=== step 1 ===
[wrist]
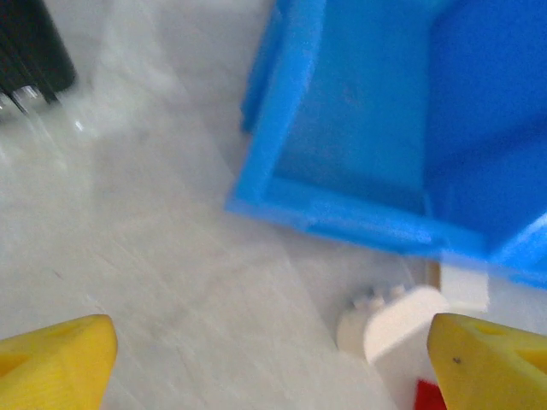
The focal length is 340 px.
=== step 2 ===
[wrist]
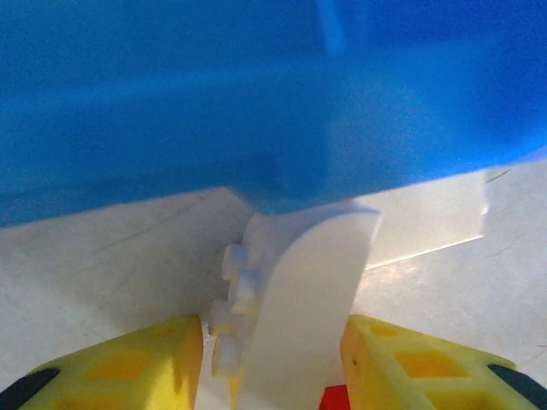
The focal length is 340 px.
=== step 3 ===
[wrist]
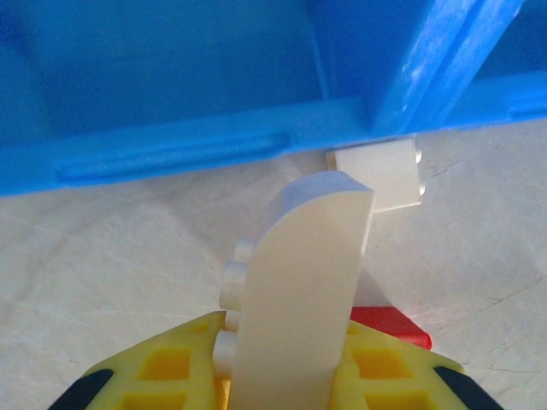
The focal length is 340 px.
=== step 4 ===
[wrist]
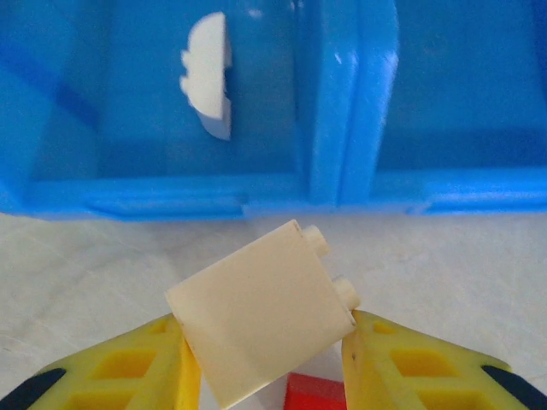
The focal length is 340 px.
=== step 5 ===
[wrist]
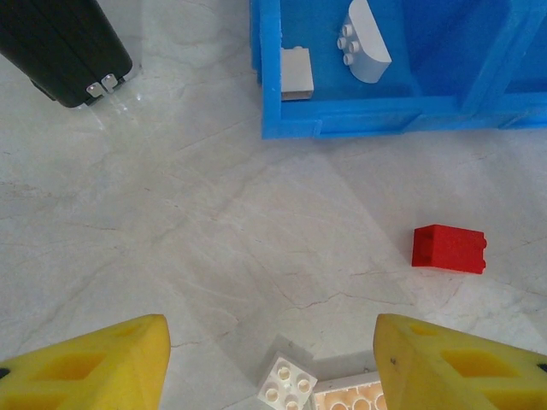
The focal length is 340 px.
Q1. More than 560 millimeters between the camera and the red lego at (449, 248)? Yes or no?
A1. No

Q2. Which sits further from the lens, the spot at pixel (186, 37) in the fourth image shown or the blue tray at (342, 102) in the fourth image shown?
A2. The spot at pixel (186, 37) in the fourth image shown is further away.

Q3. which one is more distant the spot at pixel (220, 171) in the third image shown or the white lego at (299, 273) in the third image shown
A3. The spot at pixel (220, 171) in the third image shown is further.

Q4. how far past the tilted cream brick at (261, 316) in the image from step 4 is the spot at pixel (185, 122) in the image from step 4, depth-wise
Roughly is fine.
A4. I'd say 130 millimeters.

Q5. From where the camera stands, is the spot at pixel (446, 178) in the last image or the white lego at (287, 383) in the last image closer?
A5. The nearer one is the white lego at (287, 383) in the last image.

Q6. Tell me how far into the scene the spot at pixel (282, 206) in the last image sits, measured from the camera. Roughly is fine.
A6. The spot at pixel (282, 206) in the last image sits about 274 millimeters away.

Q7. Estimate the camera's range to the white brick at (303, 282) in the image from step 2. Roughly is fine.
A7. Depth: 69 millimeters.

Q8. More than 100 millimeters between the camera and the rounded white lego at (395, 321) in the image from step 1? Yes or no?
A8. Yes

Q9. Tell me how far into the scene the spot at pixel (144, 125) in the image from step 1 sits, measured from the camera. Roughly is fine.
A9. Estimated at 200 millimeters.

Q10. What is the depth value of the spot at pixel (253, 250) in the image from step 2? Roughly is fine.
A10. It's about 80 millimeters away.

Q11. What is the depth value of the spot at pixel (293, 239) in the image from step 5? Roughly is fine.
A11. It's roughly 270 millimeters from the lens.

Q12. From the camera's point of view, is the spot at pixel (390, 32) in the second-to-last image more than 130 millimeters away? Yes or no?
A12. No

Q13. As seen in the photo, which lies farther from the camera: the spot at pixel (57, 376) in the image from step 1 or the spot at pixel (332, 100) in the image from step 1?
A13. Probably the spot at pixel (332, 100) in the image from step 1.

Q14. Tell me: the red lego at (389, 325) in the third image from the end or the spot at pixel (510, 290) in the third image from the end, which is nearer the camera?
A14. Looks like the red lego at (389, 325) in the third image from the end.

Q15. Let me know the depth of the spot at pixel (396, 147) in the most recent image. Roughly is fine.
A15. It's about 289 millimeters away.

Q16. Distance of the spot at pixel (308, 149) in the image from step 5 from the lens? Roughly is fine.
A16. 284 millimeters, roughly.

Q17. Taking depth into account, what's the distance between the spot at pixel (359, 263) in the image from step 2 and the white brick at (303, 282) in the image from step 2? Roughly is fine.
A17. That's roughly 12 millimeters.

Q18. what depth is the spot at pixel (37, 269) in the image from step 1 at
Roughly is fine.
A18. Approximately 168 millimeters.

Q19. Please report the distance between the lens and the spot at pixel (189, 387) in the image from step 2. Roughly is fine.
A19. The depth is 80 millimeters.

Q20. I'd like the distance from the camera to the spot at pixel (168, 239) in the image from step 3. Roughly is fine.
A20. The spot at pixel (168, 239) in the image from step 3 sits about 164 millimeters away.

